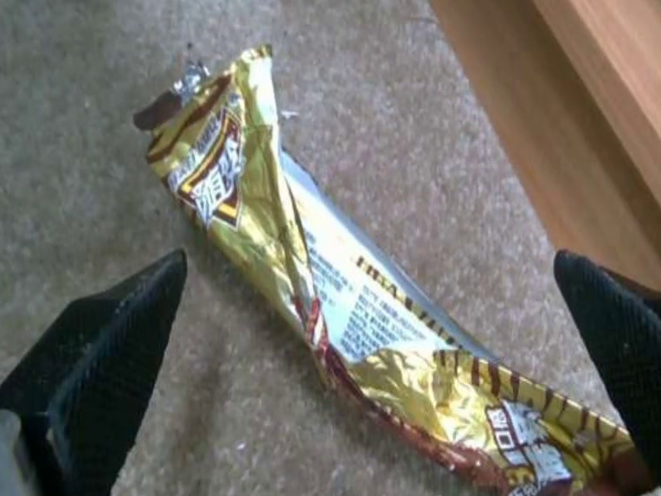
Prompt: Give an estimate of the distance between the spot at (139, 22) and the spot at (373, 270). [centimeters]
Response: ~13.8 centimeters

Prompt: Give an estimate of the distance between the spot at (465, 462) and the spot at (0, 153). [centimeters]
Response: ~19.3 centimeters

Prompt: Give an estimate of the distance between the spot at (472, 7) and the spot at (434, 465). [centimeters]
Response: ~22.3 centimeters

